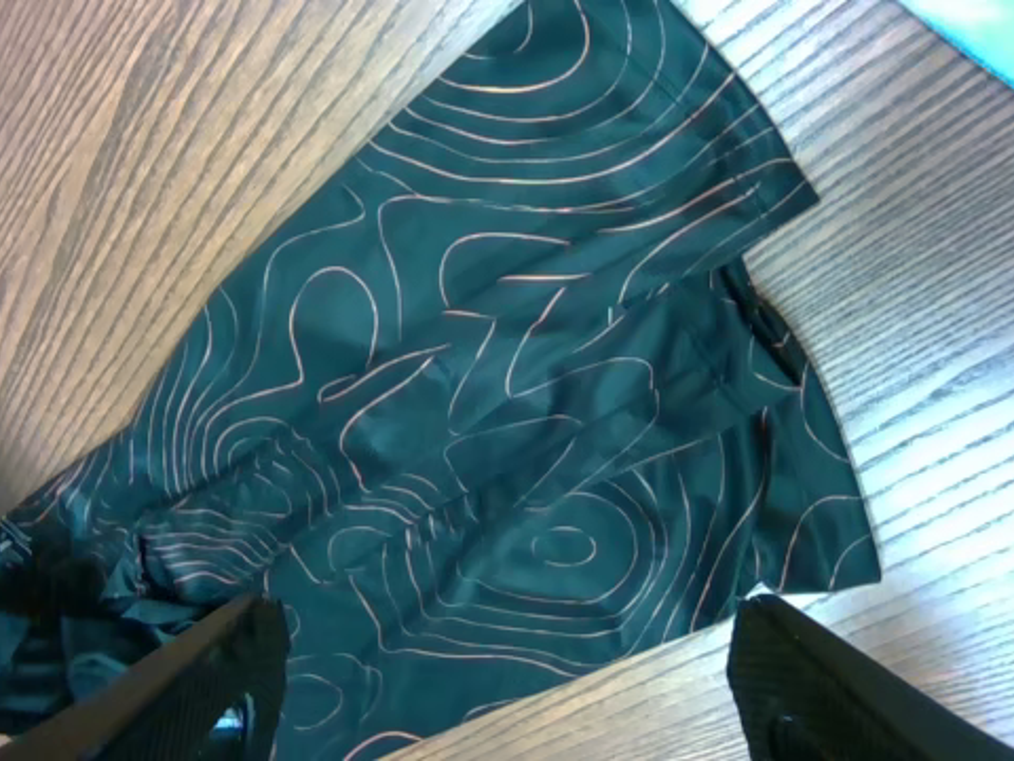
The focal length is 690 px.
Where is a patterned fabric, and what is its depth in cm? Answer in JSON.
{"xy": [482, 440], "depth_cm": 29.1}
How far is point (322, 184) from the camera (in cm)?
27.7
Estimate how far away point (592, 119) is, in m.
0.232
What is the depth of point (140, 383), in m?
0.359
